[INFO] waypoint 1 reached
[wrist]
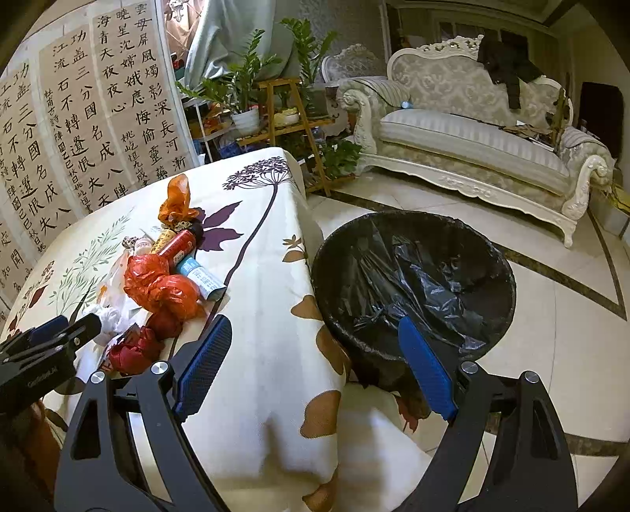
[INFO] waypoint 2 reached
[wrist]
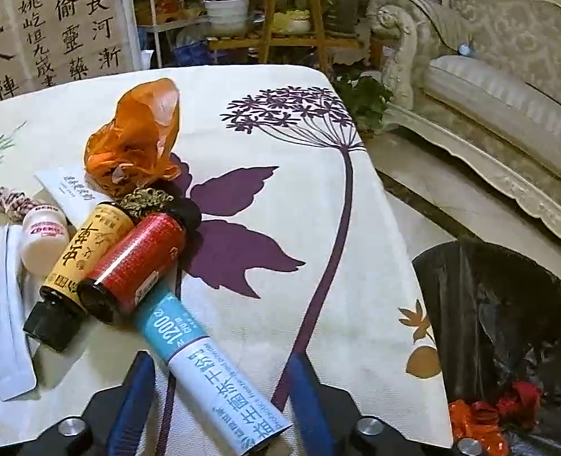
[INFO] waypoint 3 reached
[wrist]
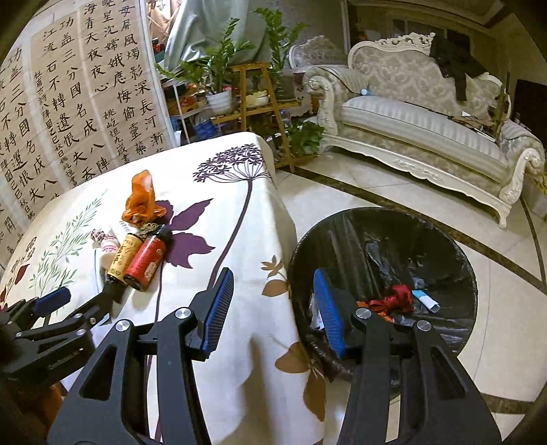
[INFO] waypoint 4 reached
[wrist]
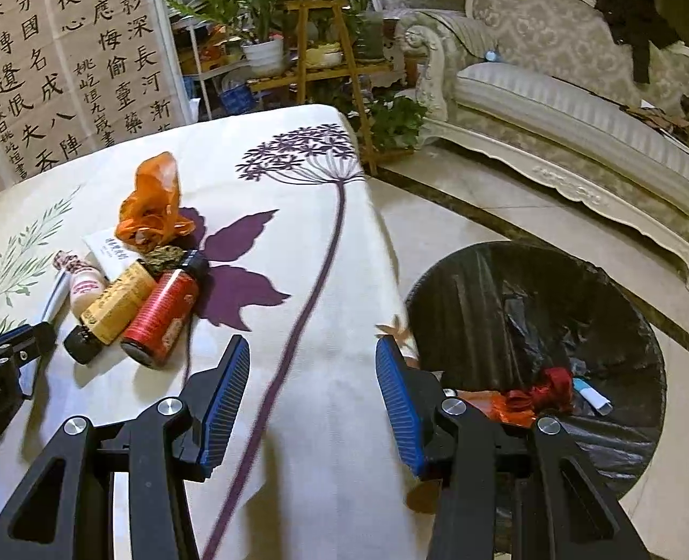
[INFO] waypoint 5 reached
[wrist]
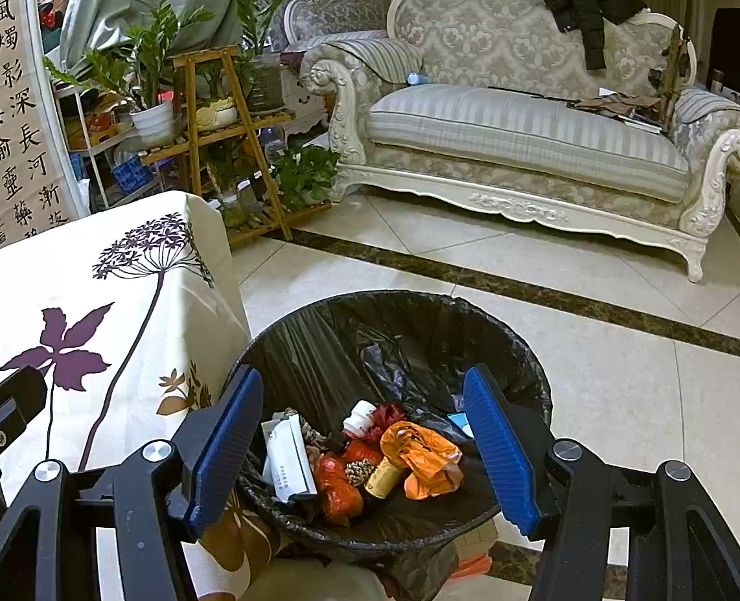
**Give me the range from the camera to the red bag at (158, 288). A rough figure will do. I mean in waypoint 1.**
154 millimetres

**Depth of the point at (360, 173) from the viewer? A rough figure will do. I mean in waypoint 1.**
1646 millimetres

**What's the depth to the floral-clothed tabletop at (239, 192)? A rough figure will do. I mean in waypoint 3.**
247 millimetres

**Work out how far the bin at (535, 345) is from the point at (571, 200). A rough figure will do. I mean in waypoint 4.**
1258 millimetres

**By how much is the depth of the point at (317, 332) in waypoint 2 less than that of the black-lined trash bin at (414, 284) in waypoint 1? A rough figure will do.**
197 millimetres

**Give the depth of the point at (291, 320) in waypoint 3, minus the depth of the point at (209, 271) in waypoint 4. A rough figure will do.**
-56 millimetres

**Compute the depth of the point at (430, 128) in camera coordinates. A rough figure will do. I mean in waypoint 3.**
925 millimetres

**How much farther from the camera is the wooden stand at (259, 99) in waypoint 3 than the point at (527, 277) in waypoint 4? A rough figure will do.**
753 millimetres

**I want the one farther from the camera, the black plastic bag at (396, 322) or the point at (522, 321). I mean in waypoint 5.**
The point at (522, 321)

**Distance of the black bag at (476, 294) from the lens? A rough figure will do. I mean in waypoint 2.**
305 millimetres

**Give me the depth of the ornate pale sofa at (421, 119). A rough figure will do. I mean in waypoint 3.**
964 millimetres

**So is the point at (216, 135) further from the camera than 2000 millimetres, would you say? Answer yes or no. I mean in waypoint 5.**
No

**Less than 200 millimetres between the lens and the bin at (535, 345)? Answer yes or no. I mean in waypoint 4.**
No

